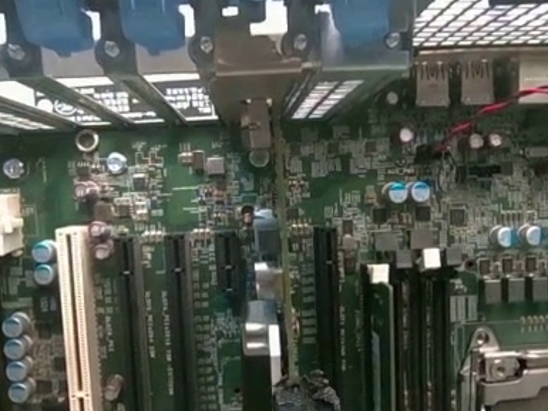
[request] How far is pixel [4, 77] from me, looking through this camera (mm)?
[reply] 133mm
[request] Find the distance between pixel [221, 266] and the camera. Report lengths in mm.
[reply] 229mm
[request] Let me know the depth of pixel [453, 223]. Report lengths in mm.
[reply] 236mm
[request] Quick sanity check: pixel [491, 125] more than 100mm out from the camera? Yes or no?
[reply] yes
